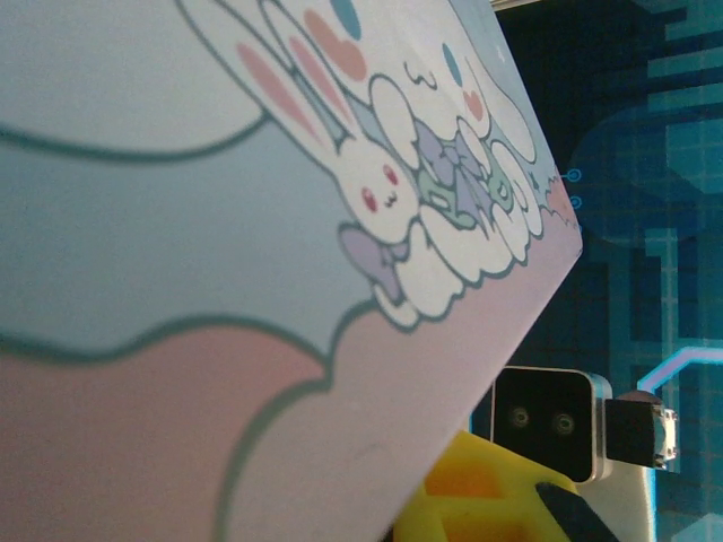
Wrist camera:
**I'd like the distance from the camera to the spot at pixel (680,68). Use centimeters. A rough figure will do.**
54 cm

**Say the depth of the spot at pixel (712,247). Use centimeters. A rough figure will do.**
52 cm

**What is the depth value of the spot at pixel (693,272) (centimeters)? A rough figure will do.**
53 cm

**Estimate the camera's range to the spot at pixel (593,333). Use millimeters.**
572 mm

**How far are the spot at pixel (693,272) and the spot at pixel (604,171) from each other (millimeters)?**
163 mm

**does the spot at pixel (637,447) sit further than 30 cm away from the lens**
No

